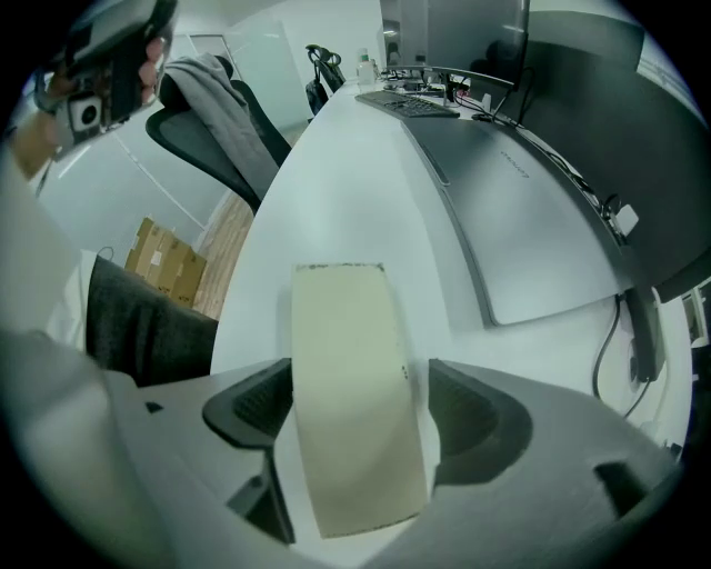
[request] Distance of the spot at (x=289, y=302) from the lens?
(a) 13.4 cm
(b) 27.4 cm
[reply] (a) 13.4 cm
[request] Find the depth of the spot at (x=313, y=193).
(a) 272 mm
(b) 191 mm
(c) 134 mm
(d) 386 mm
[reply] (b) 191 mm
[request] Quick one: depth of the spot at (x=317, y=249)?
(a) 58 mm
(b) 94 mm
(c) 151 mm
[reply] (c) 151 mm
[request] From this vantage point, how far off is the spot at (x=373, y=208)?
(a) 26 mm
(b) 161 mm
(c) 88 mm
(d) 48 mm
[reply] (b) 161 mm
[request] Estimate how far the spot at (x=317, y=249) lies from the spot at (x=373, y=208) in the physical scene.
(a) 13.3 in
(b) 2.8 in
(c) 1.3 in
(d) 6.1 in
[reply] (b) 2.8 in
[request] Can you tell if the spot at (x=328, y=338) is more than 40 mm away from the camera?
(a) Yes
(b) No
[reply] (a) Yes
